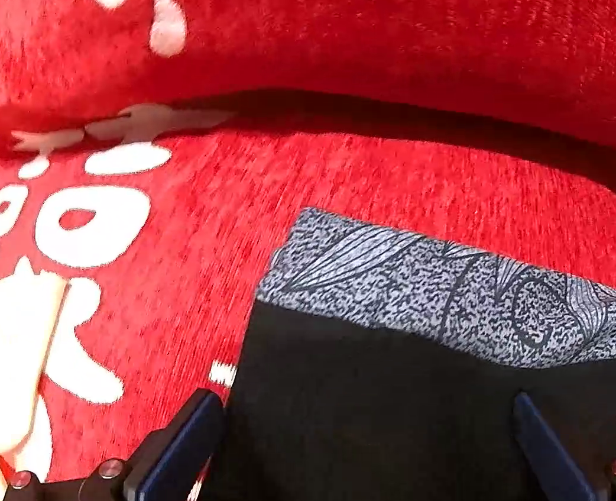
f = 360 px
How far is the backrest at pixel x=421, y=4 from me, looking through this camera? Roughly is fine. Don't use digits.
Fourteen centimetres
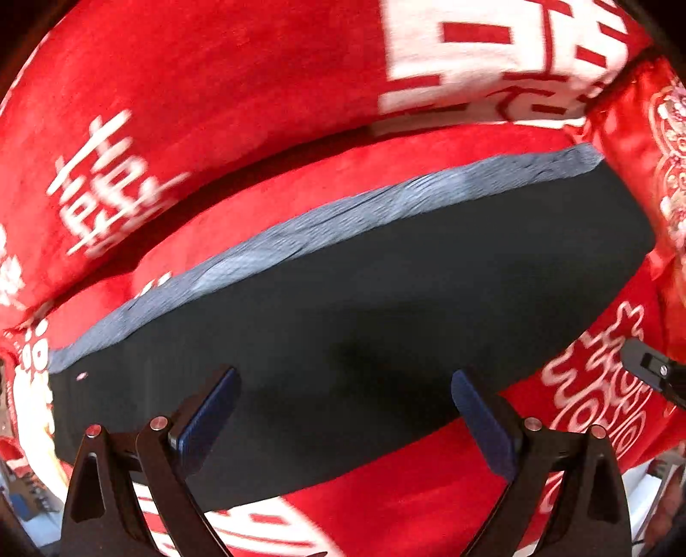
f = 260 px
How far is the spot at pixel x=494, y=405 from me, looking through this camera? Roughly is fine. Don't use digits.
Eight centimetres
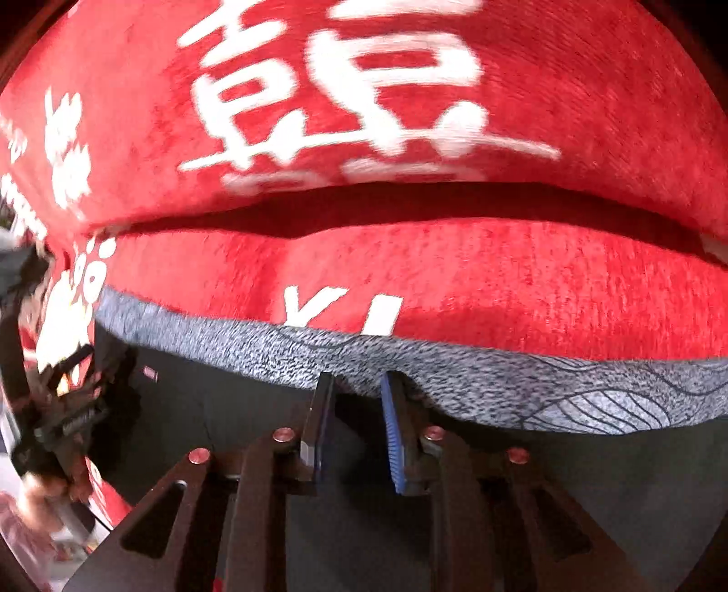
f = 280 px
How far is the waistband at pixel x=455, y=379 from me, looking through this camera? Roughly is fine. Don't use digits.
Eleven centimetres
